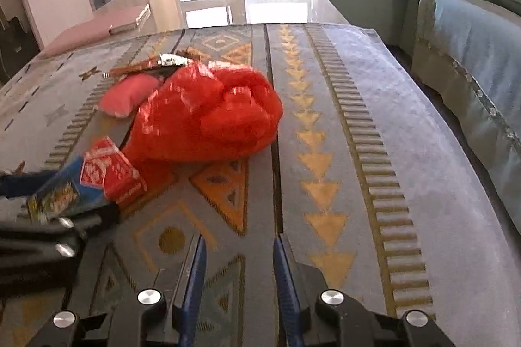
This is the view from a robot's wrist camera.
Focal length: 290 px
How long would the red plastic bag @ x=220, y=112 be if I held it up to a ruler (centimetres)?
10.5 cm
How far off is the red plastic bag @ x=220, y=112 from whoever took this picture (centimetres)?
17.3 cm
